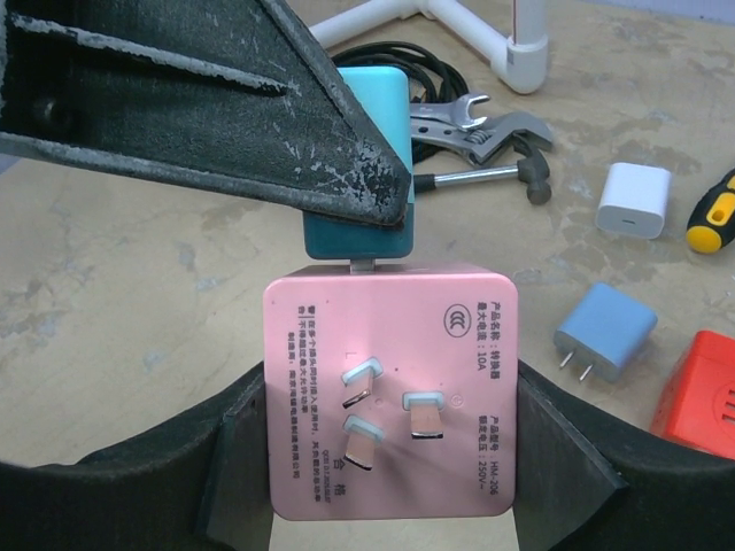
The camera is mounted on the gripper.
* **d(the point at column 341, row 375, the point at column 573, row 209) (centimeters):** 29.7
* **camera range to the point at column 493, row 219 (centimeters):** 36.8
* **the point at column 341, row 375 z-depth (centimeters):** 11.4
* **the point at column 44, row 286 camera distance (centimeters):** 43.7
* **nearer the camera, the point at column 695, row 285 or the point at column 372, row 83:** point at column 372, row 83
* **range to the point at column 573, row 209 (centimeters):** 35.6
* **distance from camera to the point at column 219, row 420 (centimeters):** 9.4
